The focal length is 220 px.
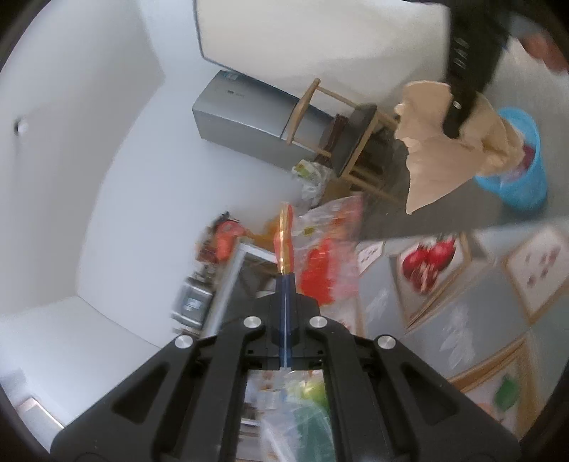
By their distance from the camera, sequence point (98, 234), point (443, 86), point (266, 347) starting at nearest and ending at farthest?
1. point (266, 347)
2. point (443, 86)
3. point (98, 234)

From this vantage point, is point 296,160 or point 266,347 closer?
point 266,347

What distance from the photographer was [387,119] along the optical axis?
2.740 feet

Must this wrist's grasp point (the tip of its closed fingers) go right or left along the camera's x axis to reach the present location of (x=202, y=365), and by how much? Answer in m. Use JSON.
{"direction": "left", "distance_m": 0.032}

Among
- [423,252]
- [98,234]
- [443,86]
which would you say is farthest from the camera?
[98,234]

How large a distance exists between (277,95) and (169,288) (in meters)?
2.348

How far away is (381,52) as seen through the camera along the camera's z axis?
3.032 ft

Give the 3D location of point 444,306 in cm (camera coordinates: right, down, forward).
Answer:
(15.3, 7.8, 15.9)

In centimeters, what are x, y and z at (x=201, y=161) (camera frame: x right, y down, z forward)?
(-95.9, -73.5, 229.6)

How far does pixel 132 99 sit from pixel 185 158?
1317 mm

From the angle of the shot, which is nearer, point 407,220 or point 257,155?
point 407,220

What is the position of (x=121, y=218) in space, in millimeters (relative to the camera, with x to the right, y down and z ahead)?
(-1989, -94, 2105)

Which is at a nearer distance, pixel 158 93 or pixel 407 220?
pixel 407 220

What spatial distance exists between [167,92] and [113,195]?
1.543 meters

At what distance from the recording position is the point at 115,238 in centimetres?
207.8

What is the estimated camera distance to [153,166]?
2.199 metres

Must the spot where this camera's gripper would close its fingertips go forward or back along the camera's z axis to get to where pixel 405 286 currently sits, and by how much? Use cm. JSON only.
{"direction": "forward", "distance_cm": 9.9}

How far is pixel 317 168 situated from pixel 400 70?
108.1cm

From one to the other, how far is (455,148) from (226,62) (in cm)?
212.1

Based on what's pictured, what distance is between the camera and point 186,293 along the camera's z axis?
3.398 feet

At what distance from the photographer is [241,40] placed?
1.228m

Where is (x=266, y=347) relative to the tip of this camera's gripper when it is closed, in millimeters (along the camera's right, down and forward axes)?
(-7, 11, -57)

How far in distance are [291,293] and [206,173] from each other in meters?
2.449

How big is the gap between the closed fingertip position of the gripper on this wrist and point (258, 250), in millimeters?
925

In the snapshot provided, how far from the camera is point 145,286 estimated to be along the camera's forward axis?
6.962ft

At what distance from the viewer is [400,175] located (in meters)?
1.145

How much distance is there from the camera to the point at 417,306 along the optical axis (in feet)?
0.645
